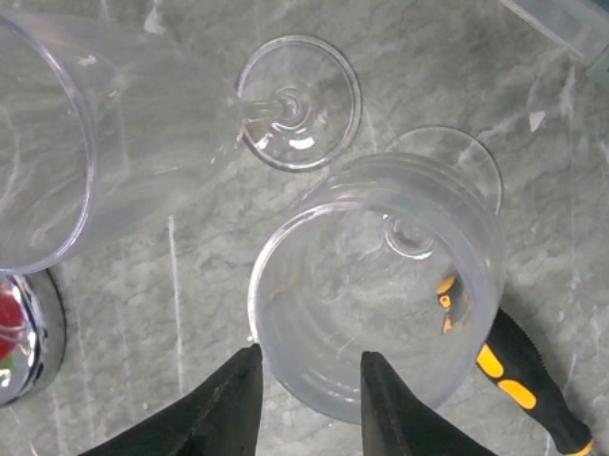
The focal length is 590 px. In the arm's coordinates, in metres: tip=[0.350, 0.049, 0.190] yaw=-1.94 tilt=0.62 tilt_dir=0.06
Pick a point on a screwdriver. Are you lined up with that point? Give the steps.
Screwdriver: at (509, 363)
Spot straight below the gripper: (316, 350)
Gap right in the image ≈ 0.054 m
Gap up in the image ≈ -0.064 m
Image right, in the arm's axes = (cos(yaw), sin(yaw)) = (cos(-1.94), sin(-1.94)) = (-0.361, -0.933)
Image up, in the arm's axes = (-sin(yaw), cos(yaw)) = (0.933, -0.361)
Move = gap right × image right + gap up × image up = 0.054 × (-0.361, -0.933) + (-0.064) × (0.933, -0.361) = (-0.079, -0.027) m
Goal = tip + move = (0.350, 0.049) + (-0.079, -0.027) = (0.271, 0.022) m
Length of the move = √((-0.079)² + (-0.027)²) = 0.083 m
Lined up (within 0.02 m)? 0.083 ≥ 0.02, so no
